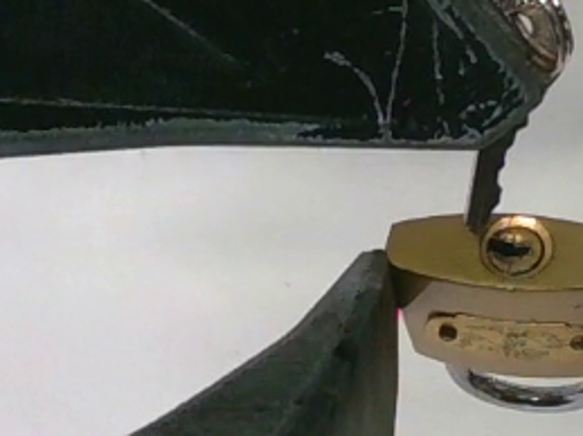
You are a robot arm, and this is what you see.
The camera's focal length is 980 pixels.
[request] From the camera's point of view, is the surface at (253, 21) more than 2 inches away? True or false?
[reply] true
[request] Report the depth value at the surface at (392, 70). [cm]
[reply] 11.4 centimeters
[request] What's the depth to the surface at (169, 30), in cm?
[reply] 10.8 centimeters
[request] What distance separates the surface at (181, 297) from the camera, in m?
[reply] 0.519 meters
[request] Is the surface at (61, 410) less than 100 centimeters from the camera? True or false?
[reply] true
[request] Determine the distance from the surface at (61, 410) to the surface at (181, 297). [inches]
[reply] 6.0 inches
